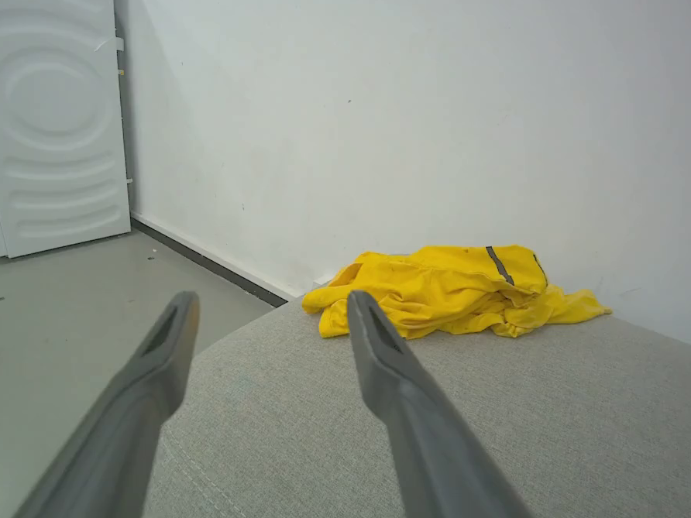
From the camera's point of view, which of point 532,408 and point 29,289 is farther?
point 29,289

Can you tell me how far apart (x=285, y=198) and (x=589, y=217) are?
632 millimetres

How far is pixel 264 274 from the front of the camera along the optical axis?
3.664 ft

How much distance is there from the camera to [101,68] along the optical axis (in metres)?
1.087

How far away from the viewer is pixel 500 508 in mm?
55

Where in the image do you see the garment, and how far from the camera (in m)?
[451,289], 0.411 m

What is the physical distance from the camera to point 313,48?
804 mm

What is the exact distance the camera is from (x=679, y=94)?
0.538m

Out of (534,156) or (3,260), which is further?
(3,260)

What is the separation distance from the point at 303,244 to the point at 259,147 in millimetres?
277

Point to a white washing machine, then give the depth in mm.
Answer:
[33,111], 970 mm

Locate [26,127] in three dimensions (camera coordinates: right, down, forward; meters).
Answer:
(-0.929, -0.387, 0.970)

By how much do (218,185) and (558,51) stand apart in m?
0.871

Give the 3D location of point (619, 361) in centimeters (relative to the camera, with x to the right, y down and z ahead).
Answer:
(26.0, 9.8, 40.3)

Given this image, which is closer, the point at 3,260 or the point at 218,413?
the point at 218,413

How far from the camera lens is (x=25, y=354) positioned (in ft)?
2.534

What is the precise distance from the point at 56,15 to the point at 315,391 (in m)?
1.282

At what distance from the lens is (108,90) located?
1.129m

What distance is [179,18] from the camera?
99.8 centimetres
